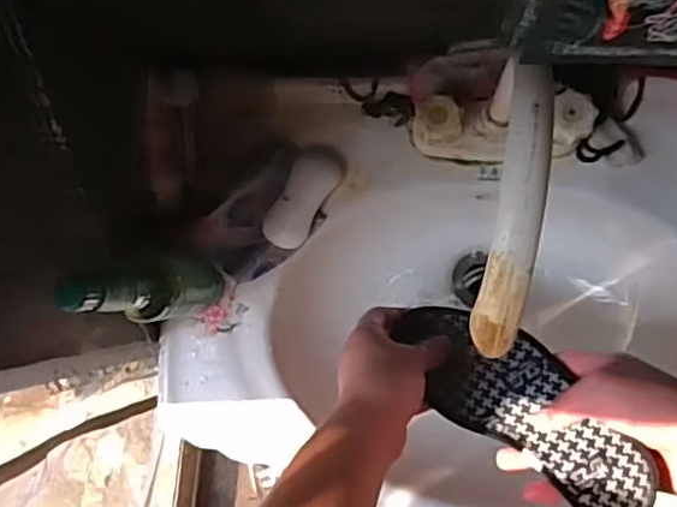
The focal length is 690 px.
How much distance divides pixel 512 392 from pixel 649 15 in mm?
348

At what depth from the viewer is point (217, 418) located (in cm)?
60.9

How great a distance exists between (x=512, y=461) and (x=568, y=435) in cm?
4.9

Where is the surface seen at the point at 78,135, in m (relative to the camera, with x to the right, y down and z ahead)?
(-0.210, -0.096, 0.548)

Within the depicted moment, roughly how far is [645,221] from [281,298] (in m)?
0.327

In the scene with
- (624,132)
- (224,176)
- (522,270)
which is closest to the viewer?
(522,270)

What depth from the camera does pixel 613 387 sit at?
17.53 inches

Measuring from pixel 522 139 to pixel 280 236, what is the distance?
0.979ft

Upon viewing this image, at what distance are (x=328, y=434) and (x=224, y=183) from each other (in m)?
0.258

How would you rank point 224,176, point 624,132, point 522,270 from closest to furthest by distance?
point 522,270
point 624,132
point 224,176

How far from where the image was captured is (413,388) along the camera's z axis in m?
0.513

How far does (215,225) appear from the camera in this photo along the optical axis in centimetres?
58.5

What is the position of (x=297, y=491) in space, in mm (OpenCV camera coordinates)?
(-25, 143, 419)

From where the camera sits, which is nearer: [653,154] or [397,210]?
[653,154]

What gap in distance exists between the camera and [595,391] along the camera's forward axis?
449mm

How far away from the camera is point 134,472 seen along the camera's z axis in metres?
1.395

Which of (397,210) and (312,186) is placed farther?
(397,210)

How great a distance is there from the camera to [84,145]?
1.812 ft

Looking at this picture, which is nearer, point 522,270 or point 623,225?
point 522,270

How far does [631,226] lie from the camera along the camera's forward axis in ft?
2.034

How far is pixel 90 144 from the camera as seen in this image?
55.6 cm

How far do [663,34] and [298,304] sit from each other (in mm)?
403

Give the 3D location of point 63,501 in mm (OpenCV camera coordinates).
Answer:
(-557, 500, 1401)
